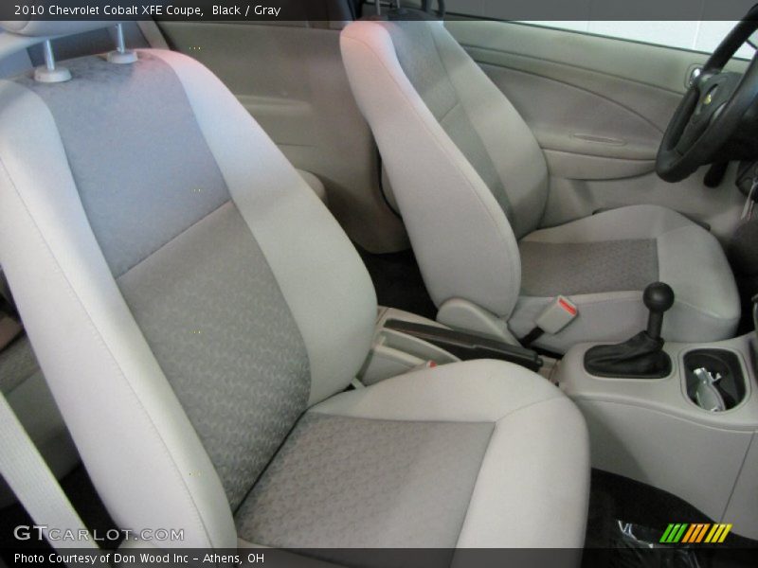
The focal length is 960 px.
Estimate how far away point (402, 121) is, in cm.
155.9
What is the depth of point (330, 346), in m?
1.425
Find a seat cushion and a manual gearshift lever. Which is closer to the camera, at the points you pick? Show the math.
Seat cushion: at (429, 466), depth ~ 133.2 cm
Manual gearshift lever: at (639, 346), depth ~ 151.1 cm
Comparison: 133.2 < 151.1
Answer: seat cushion
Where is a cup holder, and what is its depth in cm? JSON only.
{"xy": [714, 379], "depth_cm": 151.5}
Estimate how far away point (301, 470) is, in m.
1.370
